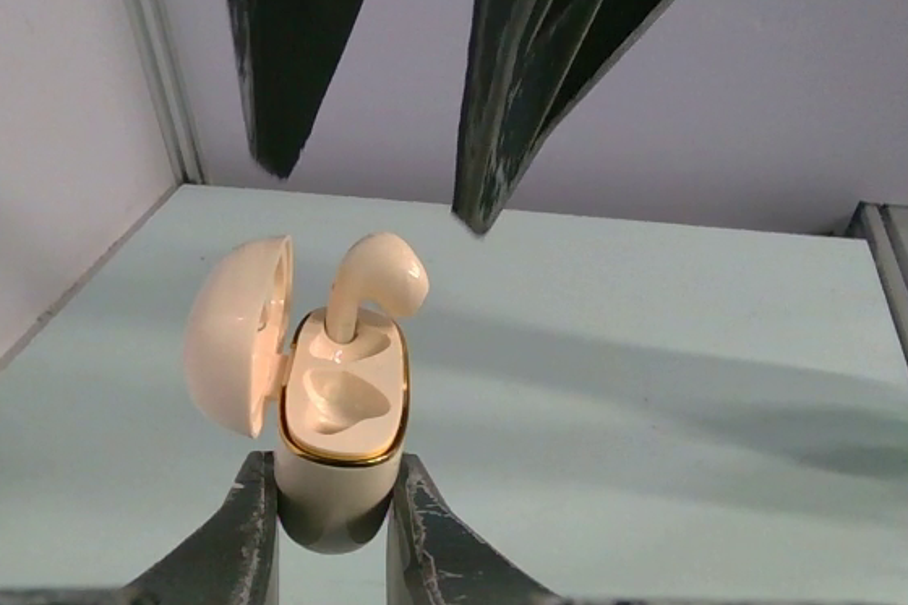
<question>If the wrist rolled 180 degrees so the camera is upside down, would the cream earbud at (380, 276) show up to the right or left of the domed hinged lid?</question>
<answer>left</answer>
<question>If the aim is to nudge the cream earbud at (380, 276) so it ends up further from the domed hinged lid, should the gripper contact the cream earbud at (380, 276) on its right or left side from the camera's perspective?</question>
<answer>left</answer>
